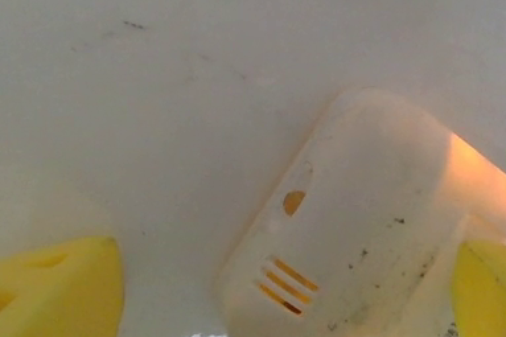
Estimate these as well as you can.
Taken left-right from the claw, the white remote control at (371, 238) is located 0.6 in right.
